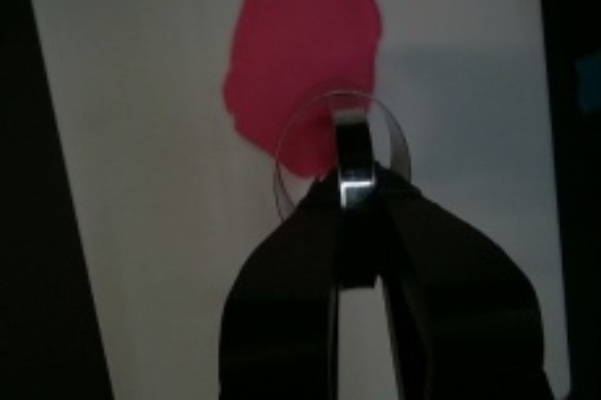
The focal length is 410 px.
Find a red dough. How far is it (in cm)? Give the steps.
Location: (308, 42)
Opposite edges: (233, 37), (374, 84)
Span in pixels = √((374 − 233)² + (84 − 37)²) = 149 px
True span ≈ 7.9 cm
Depth = focal length × true span / span in pixels = 410 × 7.9 / 149 = 21.7 cm
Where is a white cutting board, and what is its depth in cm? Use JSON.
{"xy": [157, 198], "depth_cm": 22.4}
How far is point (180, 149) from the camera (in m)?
0.223
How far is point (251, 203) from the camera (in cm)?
22.8
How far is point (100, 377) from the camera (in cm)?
23.1
